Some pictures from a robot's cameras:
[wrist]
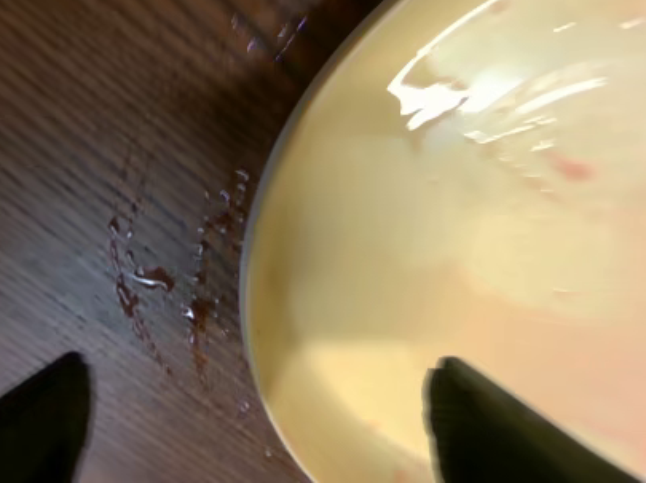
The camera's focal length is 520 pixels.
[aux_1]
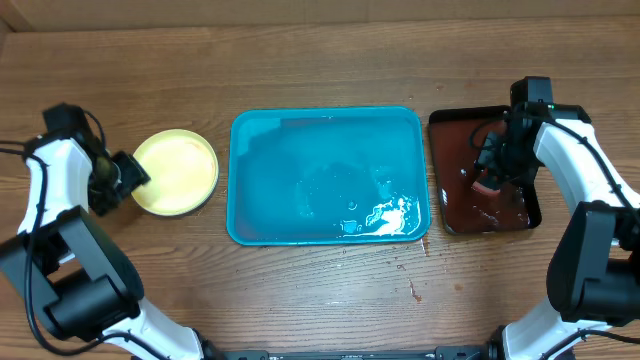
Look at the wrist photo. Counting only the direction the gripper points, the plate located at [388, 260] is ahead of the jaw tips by 4.3 cm.
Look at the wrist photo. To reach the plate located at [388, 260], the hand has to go right.
